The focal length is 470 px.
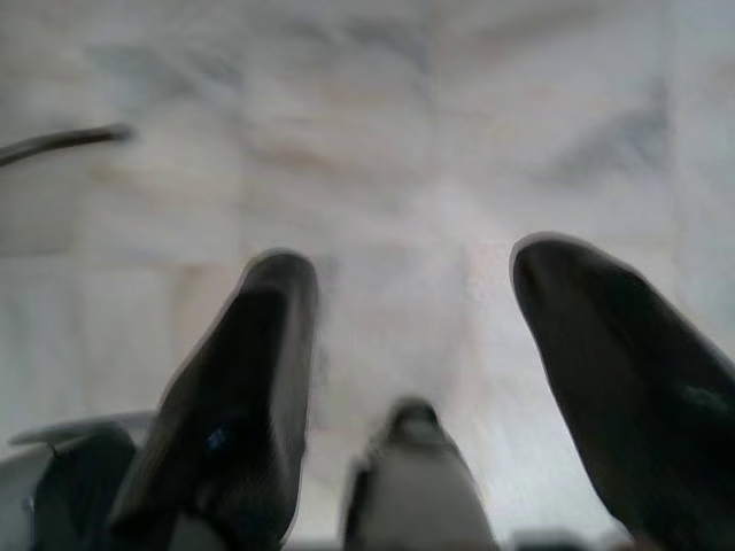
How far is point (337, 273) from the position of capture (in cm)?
66.2

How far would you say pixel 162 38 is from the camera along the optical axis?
2.604ft

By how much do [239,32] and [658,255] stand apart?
737 millimetres

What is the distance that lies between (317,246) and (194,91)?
0.36m

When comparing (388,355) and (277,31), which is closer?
(388,355)

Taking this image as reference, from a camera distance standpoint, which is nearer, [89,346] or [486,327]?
[486,327]

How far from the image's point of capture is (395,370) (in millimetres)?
637

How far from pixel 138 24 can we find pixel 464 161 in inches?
24.13

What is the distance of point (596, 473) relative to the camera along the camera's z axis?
2.90 inches

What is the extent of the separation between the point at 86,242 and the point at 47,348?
7.38 inches

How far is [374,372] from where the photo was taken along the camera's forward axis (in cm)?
64.0

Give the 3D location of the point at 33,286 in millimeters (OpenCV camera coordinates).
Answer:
(-569, 25, 791)

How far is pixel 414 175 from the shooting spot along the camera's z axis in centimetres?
67.0

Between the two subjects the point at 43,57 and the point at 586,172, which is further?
the point at 43,57

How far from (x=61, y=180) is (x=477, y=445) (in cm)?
79.4

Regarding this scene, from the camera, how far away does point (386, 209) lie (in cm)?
66.7

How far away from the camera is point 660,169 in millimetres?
636

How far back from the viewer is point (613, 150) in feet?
2.12

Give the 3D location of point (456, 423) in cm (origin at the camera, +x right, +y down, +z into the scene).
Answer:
(11.8, 20.1, 61.9)

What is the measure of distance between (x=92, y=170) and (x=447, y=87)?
1.979 feet

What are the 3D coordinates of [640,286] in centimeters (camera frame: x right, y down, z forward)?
(4.4, 0.2, 7.4)
